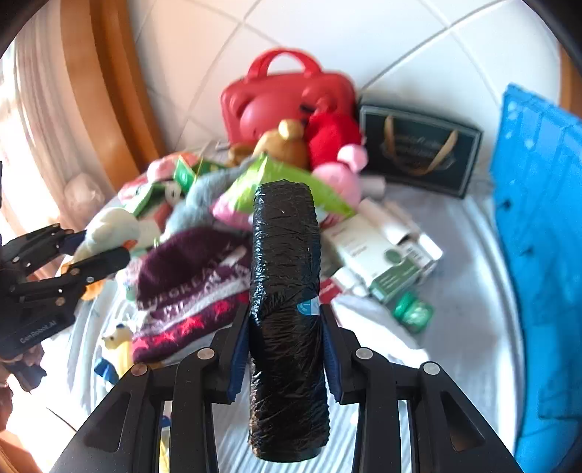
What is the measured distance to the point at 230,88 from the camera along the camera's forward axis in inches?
16.52

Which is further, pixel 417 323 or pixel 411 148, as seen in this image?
pixel 411 148

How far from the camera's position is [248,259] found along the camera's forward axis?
284mm

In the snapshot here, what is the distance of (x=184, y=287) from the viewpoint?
0.297 m

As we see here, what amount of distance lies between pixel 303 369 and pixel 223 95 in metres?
0.533

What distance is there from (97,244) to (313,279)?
143 millimetres

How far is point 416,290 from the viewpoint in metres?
0.286

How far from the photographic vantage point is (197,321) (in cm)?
21.8

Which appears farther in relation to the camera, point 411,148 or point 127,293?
point 411,148

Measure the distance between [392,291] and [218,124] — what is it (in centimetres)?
78.7

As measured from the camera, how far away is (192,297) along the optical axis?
25.8cm

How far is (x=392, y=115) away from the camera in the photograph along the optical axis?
0.372 meters

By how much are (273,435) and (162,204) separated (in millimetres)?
390

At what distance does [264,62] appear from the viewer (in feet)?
1.266

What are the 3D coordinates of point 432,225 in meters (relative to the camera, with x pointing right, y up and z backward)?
(0.265, 0.023, -0.372)

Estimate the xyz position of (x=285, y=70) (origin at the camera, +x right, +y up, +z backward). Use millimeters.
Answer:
(-11, 501, -557)

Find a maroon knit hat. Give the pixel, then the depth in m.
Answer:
(185, 276), 0.297 m

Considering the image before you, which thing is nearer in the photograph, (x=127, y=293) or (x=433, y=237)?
(x=127, y=293)

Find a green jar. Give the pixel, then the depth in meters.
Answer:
(412, 313), 0.230 meters
